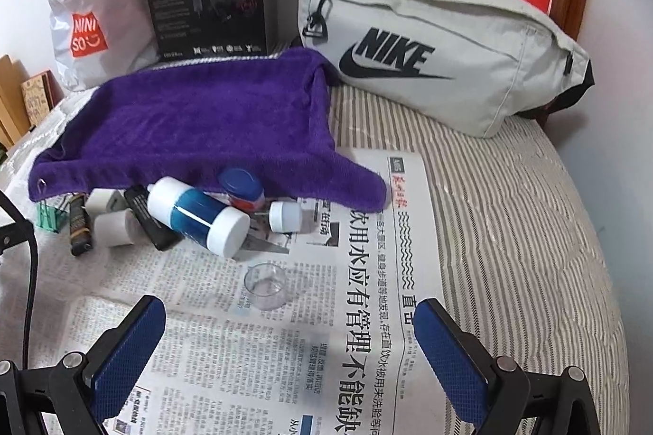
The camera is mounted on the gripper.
Prompt: is the bottle at x=219, y=227 over 70 millimeters wide
Response: Nope

Prompt: Can you measure the bottle at x=219, y=227 to the purple towel at x=256, y=115? A rough figure will do.
Response: 175 millimeters

Prompt: What distance separates the purple towel at x=256, y=115 from the camera? A rough figure will do.
Response: 318 millimeters

